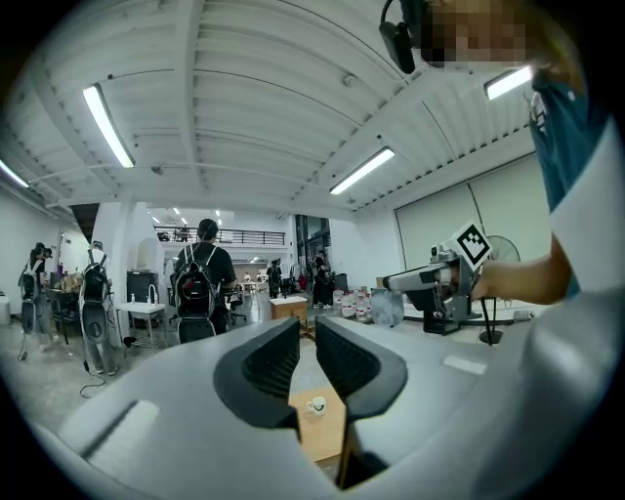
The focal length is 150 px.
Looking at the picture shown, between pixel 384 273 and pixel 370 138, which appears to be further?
pixel 384 273

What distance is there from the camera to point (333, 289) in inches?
154.39

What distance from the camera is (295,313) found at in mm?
2532

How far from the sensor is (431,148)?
1.703 meters

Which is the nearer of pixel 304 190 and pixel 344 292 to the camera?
pixel 304 190

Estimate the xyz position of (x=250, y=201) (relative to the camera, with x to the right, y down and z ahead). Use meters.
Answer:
(-1.201, -0.959, 2.782)

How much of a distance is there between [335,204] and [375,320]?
2.976m

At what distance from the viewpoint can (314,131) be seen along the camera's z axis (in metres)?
1.545

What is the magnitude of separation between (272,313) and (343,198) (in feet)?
9.707

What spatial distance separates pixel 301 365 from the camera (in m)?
1.692

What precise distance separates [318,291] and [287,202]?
2384 millimetres

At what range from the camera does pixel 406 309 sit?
295.1 cm

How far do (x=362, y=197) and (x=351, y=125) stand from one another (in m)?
2.114

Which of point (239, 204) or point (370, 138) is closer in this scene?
point (370, 138)

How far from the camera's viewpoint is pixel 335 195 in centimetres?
324.9

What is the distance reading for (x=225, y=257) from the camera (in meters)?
1.246

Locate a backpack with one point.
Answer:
(200,284)

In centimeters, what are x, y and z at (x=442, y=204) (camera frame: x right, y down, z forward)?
(278.8, -93.2, 239.2)
